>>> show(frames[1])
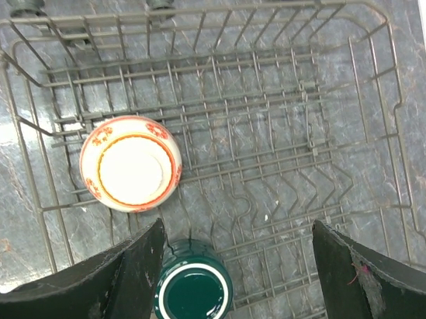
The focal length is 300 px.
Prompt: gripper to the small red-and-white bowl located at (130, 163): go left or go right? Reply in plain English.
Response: For alignment with the small red-and-white bowl located at (130, 163), the direction of travel is left.

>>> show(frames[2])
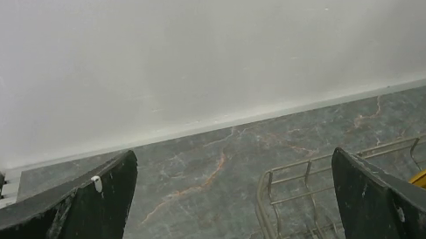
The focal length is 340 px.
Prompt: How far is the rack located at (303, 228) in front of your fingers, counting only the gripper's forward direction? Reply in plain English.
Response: Counting only the direction the gripper points, the rack located at (303, 228) is ahead of the jaw tips by 11.2 cm.

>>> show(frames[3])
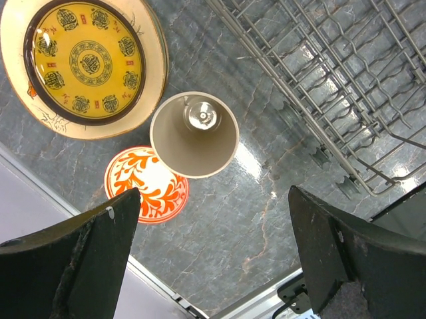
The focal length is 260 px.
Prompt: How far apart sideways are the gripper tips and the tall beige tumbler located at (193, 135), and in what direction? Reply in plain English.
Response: The side offset from the fingertips to the tall beige tumbler located at (193, 135) works out to 3.1 cm left.

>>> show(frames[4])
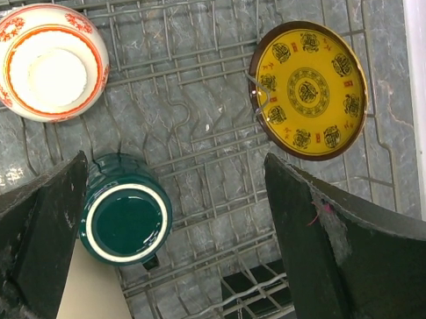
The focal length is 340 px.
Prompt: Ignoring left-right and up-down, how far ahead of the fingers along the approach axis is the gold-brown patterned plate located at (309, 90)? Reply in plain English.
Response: The remaining forward travel before the fingers are even with the gold-brown patterned plate located at (309, 90) is 17.8 cm.

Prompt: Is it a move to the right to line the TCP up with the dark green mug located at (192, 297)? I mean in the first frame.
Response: No

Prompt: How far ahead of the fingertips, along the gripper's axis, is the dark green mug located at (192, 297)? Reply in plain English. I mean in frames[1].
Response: Measured along the approach axis, the fingertips are short of the dark green mug located at (192, 297) by 3.2 cm.

